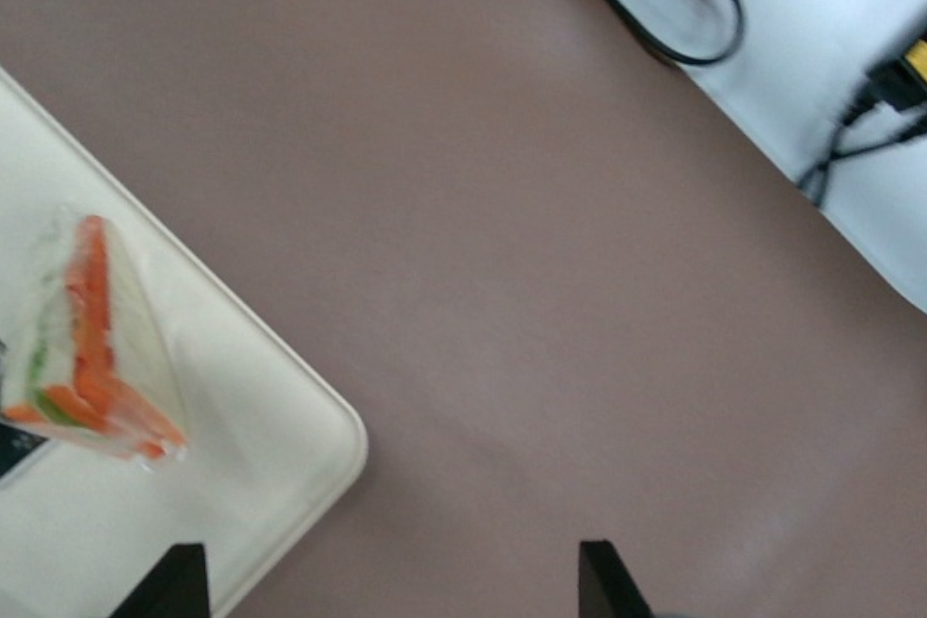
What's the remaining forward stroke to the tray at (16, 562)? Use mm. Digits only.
221
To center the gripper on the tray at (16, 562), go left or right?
left
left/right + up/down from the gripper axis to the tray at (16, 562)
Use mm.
247 left / 119 down
